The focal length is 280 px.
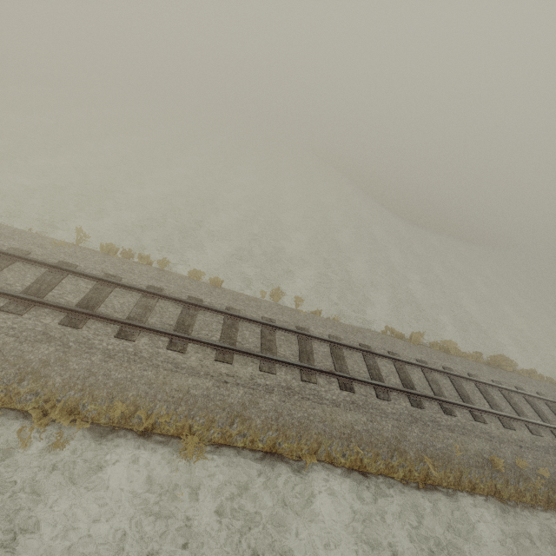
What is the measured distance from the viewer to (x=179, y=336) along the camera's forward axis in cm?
841

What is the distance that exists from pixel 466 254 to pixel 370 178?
3000cm

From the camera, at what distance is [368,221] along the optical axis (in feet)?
104

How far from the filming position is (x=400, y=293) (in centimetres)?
1925

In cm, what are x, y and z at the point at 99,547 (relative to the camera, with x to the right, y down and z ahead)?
(-340, 513, 529)

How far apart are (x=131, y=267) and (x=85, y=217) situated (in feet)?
17.8

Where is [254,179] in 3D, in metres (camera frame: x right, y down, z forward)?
(-2.51, -10.36, 29.22)

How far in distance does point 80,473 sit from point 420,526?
872 cm

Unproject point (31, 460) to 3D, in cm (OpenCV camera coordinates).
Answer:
(-524, 389, 592)

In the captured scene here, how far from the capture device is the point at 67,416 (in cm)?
646

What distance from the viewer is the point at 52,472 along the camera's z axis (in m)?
5.89

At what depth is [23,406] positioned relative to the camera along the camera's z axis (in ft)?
20.7

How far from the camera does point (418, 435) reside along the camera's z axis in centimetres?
910

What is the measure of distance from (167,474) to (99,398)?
243 centimetres

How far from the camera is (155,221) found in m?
15.3

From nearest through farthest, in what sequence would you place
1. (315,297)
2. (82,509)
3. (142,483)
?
(82,509), (142,483), (315,297)

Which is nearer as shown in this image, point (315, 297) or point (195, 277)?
point (195, 277)

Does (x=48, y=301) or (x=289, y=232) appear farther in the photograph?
(x=289, y=232)

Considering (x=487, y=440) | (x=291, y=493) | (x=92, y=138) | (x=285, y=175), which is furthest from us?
(x=285, y=175)

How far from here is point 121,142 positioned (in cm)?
2383

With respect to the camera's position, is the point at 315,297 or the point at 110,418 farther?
the point at 315,297

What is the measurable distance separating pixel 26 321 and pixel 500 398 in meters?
17.5
